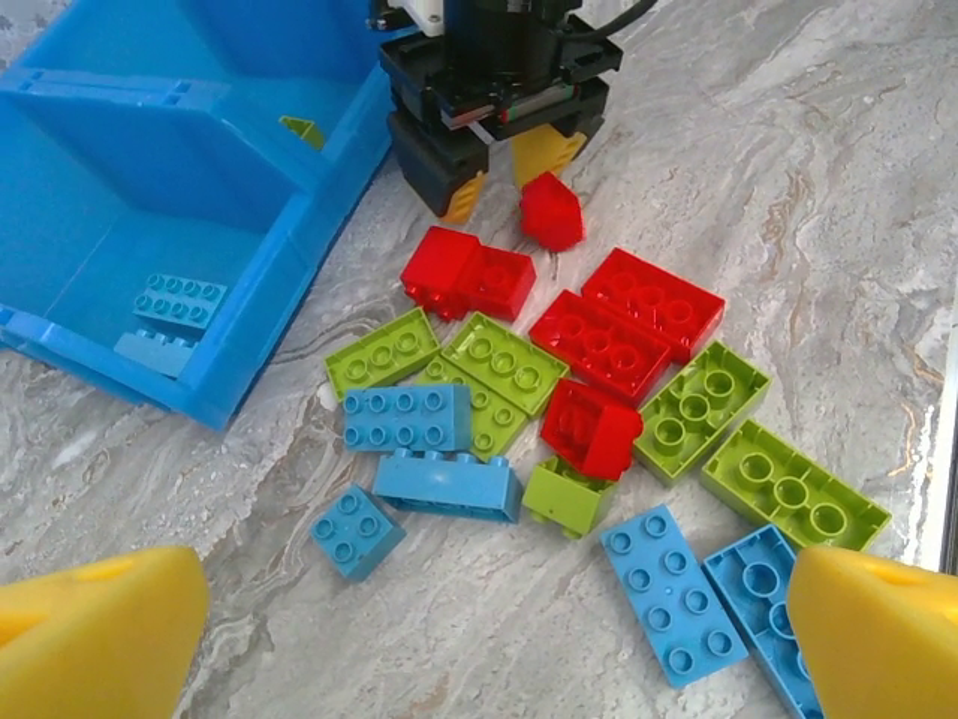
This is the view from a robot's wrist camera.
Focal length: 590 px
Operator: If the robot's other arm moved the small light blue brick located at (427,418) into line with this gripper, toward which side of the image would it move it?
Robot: right
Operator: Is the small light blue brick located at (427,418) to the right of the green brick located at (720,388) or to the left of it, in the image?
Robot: left
